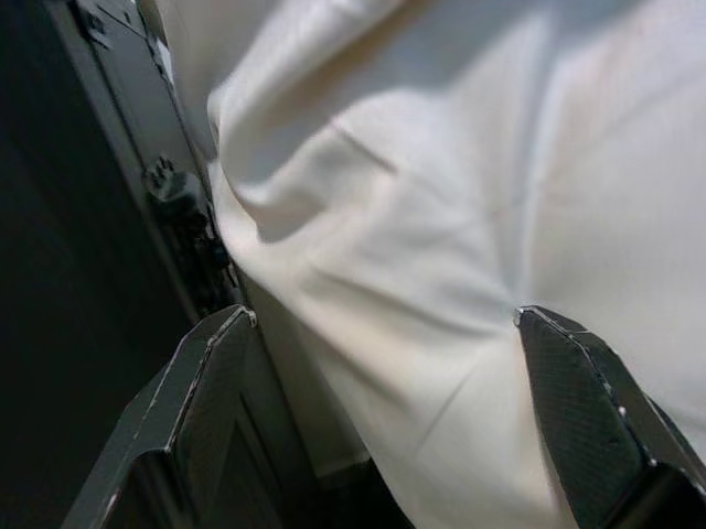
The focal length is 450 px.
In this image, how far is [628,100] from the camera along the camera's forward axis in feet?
0.32

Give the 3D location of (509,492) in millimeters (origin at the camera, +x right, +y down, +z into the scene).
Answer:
(39, 59, 115)

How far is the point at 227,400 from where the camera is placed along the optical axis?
89mm

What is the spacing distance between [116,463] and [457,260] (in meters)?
0.09

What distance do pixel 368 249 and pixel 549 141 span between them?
0.05m

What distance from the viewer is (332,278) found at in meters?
0.13

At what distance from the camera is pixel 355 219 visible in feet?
0.41

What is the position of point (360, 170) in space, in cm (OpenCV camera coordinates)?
(0.1, -2.5, 12.3)

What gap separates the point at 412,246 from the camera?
12.0 cm

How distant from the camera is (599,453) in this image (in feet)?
0.24

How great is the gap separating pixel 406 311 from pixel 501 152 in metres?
0.05

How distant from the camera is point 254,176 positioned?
0.14 meters

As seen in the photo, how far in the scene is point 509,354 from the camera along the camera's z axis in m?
0.12

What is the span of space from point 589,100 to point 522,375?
0.07 m

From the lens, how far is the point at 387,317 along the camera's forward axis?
0.13 m

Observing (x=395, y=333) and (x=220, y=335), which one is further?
(x=395, y=333)

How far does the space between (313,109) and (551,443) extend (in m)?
0.10

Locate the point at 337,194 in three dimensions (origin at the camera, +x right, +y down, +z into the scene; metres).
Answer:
(-0.006, -0.020, 0.130)

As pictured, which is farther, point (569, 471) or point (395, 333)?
point (395, 333)

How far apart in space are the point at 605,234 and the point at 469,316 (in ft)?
0.12
